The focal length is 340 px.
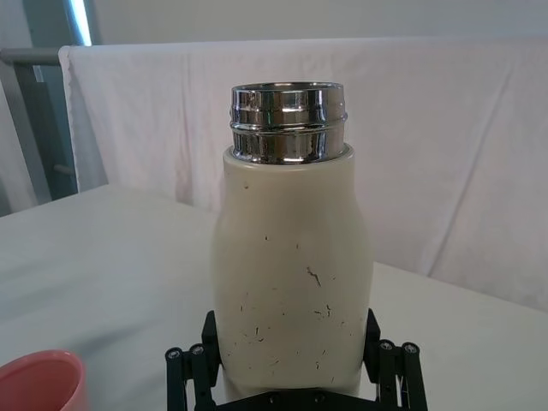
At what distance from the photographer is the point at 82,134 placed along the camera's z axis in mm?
888

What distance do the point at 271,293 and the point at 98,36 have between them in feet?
3.869

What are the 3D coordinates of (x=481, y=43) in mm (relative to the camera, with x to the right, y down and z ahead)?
(244, -200, 398)

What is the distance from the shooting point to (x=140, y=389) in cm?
30.3

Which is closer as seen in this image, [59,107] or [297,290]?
[297,290]

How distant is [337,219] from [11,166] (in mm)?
1389

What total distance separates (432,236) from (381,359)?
398mm

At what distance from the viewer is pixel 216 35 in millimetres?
700

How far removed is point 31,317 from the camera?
38.6 centimetres

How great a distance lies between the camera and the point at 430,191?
479 millimetres

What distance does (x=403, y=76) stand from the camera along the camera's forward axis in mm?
454

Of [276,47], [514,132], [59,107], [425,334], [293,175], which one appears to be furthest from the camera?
[59,107]

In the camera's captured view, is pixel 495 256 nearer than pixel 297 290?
No

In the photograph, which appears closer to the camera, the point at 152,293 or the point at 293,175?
the point at 293,175

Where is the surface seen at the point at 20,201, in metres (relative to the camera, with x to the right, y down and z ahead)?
(-0.925, -0.033, 1.202)

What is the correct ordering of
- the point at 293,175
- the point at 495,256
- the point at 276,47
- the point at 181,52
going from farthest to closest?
the point at 181,52
the point at 276,47
the point at 495,256
the point at 293,175

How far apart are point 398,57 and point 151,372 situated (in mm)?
478

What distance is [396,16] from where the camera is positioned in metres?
0.549

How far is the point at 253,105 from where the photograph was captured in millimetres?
109

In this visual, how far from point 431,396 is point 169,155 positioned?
0.669 meters

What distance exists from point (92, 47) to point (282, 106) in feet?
2.900

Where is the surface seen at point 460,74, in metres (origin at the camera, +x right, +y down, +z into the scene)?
(0.229, -0.171, 0.418)

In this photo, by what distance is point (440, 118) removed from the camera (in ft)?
1.459
